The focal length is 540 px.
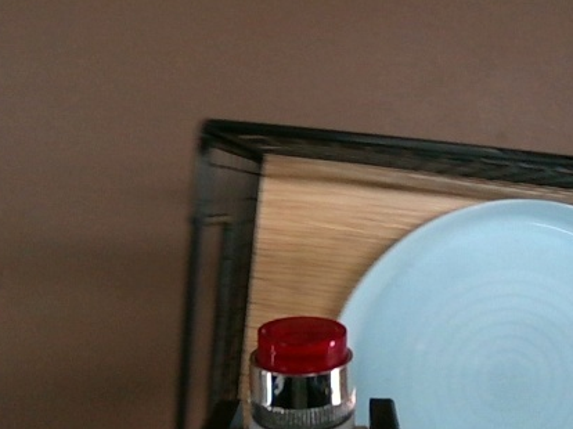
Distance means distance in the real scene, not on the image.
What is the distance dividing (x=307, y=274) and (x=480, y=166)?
10.0 cm

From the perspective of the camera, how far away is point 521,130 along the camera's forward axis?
40.6 centimetres

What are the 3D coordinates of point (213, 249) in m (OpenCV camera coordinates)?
(-0.057, 0.028, 0.433)

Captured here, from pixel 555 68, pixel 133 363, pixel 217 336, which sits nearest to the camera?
pixel 217 336

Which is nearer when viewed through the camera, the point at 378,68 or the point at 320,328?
the point at 320,328

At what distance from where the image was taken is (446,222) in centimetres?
24.6

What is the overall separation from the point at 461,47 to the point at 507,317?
0.773 feet

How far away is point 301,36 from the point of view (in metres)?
0.42

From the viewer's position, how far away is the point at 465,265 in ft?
0.85

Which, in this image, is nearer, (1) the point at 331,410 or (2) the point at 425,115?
(1) the point at 331,410

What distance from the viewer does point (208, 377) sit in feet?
1.45

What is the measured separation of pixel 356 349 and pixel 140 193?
0.25m

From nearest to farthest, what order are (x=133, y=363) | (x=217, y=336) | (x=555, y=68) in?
1. (x=217, y=336)
2. (x=555, y=68)
3. (x=133, y=363)

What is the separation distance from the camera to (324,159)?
0.27 m

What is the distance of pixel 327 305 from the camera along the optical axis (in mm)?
272

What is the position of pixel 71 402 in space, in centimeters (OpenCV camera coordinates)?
(-17.7, 15.5, 45.7)

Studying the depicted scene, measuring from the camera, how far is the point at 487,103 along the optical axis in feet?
1.34

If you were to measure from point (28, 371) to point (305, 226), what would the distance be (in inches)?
12.43

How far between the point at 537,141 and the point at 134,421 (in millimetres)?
398

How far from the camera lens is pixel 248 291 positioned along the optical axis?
28.2 cm

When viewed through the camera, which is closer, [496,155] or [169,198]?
[496,155]

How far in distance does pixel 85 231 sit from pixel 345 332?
353 millimetres

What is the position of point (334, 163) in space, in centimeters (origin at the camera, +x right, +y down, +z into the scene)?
(2.4, -2.5, 26.7)
